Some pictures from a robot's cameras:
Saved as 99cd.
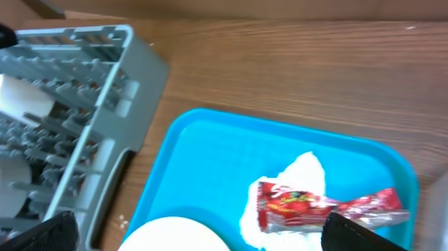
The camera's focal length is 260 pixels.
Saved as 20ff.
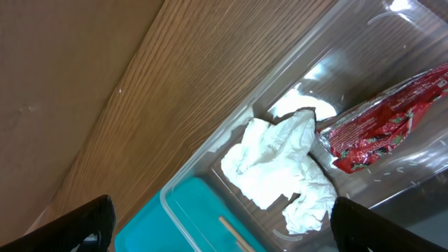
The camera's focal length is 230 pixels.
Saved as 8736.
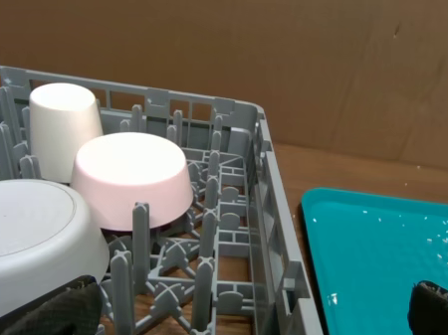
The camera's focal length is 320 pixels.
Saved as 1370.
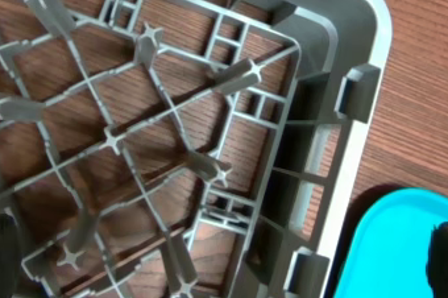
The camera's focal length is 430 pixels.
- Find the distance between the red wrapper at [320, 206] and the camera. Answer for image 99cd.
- 26.3cm
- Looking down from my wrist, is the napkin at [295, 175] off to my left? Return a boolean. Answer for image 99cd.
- false
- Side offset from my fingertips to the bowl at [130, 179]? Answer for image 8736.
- left by 10.5cm
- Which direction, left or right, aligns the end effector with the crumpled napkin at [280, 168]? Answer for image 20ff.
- right
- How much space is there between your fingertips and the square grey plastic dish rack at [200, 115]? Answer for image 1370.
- 19.4cm
